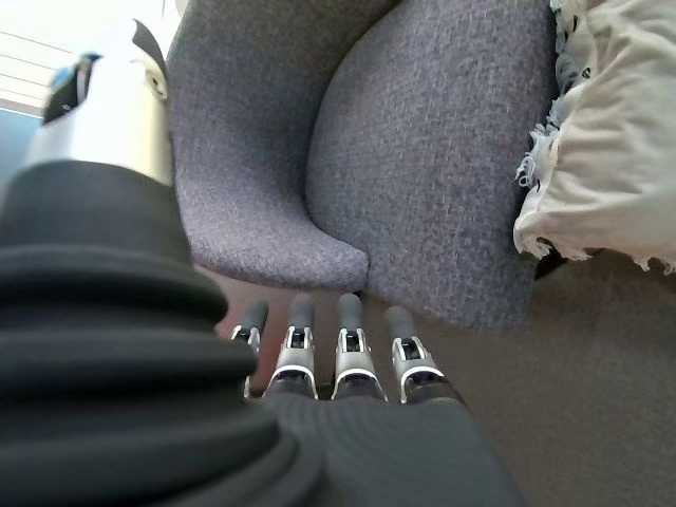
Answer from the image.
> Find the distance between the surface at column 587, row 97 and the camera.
Looking through the camera, the surface at column 587, row 97 is about 0.338 m away.
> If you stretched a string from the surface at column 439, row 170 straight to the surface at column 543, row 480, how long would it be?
The segment joining the surface at column 439, row 170 and the surface at column 543, row 480 has a length of 0.675 m.
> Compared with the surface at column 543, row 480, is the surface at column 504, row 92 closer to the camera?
Yes.
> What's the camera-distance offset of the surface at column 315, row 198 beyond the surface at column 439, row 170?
Along the optical axis, the surface at column 315, row 198 is offset behind the surface at column 439, row 170 by 0.314 m.
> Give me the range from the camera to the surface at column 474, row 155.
Looking through the camera, the surface at column 474, row 155 is about 0.402 m away.
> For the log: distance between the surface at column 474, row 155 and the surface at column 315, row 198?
The estimated distance from the surface at column 315, row 198 to the surface at column 474, row 155 is 0.406 m.
